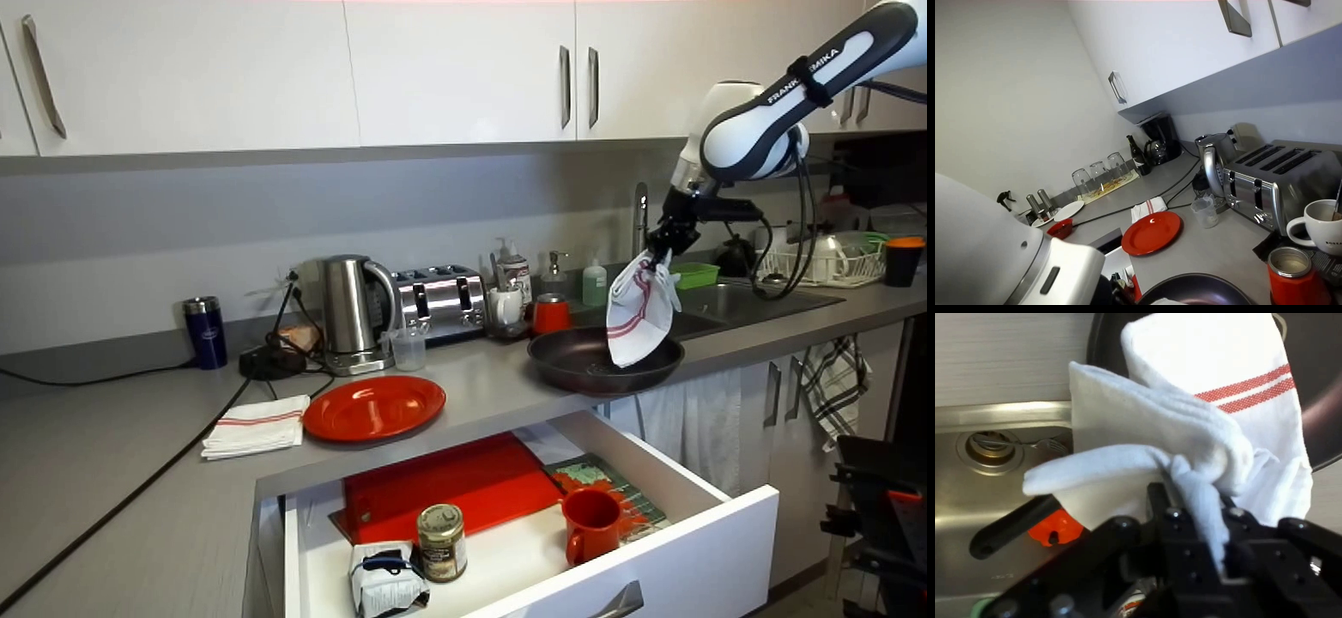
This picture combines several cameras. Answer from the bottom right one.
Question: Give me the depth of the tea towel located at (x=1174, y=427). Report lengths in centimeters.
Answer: The camera is 16.6 cm from the tea towel located at (x=1174, y=427).

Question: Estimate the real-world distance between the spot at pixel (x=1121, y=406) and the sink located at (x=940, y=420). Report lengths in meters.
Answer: It comes to 0.262 m.

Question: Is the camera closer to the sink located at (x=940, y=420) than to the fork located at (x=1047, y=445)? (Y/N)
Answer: Y.

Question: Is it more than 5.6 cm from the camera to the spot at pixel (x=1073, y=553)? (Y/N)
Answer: Y.

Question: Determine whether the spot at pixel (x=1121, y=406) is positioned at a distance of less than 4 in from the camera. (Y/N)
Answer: N.

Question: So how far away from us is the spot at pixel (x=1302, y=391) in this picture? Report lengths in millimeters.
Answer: Around 385 mm.

